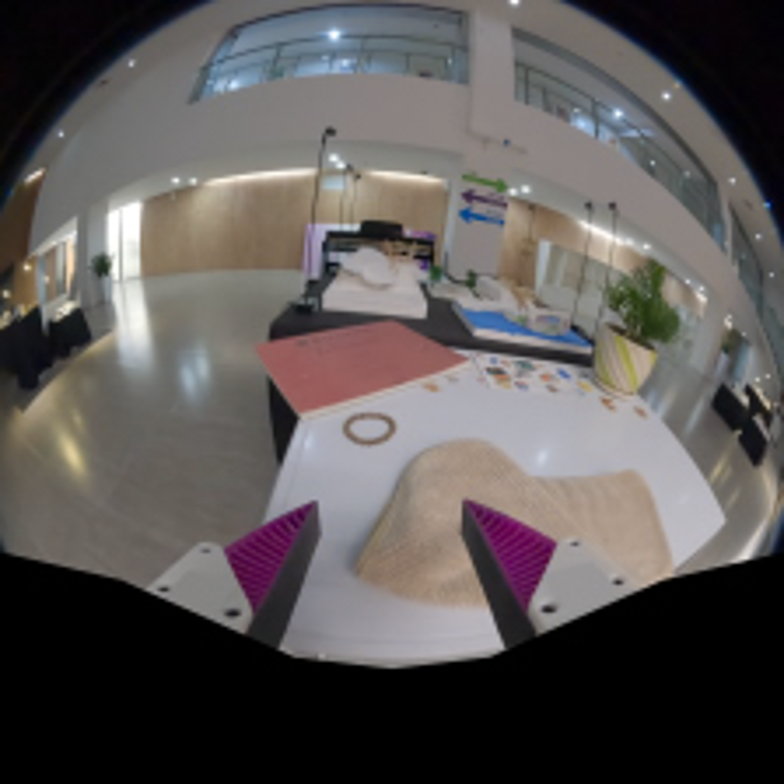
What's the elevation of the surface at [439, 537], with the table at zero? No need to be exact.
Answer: It's 29 mm up.
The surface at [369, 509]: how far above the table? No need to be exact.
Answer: It's 0 mm up.
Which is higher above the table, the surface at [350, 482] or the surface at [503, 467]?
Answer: The surface at [503, 467] is higher.
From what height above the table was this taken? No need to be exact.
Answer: The camera is at 265 mm.
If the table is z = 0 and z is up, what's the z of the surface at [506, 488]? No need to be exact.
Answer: It's 26 mm up.
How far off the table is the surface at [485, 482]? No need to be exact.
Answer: Its height is 22 mm.
